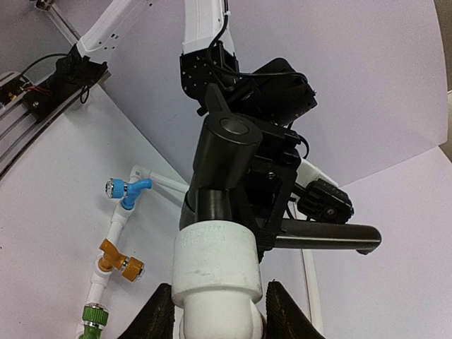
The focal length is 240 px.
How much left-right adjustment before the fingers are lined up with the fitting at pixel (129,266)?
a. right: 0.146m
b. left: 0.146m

b

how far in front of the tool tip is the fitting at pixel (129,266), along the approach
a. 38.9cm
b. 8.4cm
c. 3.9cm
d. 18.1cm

d

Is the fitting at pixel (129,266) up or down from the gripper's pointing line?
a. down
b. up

a

